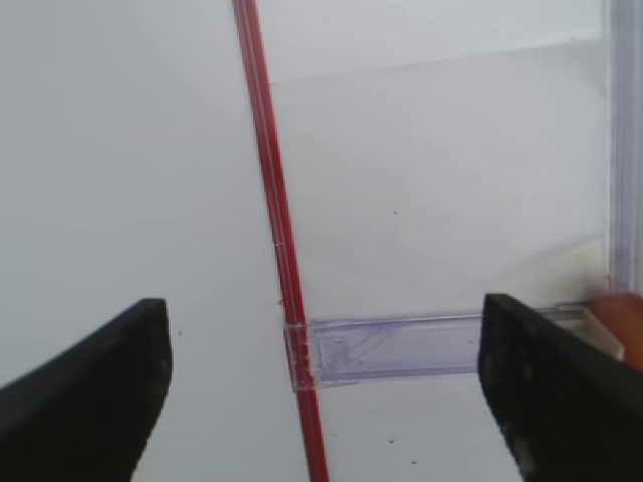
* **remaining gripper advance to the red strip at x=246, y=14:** 14.5cm
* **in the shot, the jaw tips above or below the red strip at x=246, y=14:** below
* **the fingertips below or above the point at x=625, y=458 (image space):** above
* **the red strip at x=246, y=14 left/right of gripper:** left
